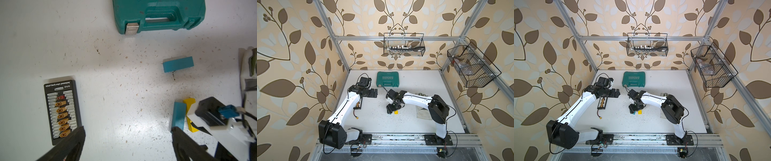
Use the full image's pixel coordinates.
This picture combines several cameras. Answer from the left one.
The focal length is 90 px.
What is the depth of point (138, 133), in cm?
26.3
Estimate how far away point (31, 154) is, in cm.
23.0
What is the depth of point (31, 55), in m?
0.239
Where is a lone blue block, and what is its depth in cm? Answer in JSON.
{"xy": [177, 64], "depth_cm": 26.9}
